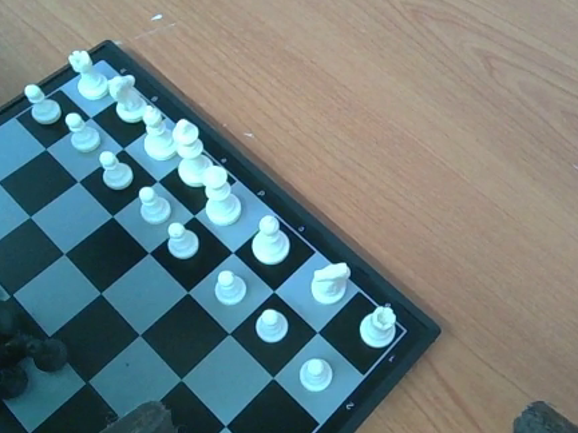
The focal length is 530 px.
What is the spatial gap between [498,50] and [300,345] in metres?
0.258

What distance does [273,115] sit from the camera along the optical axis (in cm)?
34.7

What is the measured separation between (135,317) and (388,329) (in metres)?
0.127

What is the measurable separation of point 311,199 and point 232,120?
77mm

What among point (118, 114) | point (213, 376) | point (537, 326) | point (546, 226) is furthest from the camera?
point (118, 114)

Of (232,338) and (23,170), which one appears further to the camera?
(23,170)

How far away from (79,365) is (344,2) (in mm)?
303

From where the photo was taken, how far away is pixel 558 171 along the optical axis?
323 millimetres

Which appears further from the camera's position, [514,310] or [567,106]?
[567,106]

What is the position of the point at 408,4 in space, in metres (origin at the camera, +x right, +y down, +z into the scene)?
(0.090, -0.158, 0.392)

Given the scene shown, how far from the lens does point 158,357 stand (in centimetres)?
26.1

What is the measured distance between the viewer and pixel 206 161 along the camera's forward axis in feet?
0.989

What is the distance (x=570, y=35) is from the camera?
1.232ft

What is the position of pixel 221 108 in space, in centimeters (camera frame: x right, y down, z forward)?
(-4.3, -7.0, 35.0)

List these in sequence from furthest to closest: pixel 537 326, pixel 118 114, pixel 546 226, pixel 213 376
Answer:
pixel 118 114 → pixel 546 226 → pixel 537 326 → pixel 213 376

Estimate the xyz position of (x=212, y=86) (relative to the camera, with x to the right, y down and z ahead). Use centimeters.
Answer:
(-5.0, -8.6, 35.9)

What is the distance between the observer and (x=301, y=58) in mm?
369

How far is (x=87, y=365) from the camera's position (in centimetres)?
26.1

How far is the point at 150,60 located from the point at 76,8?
0.074 m

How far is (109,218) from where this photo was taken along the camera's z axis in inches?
11.69

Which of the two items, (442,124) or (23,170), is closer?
(23,170)

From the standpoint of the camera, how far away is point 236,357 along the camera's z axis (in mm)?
260

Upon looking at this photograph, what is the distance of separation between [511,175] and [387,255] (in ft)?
0.327
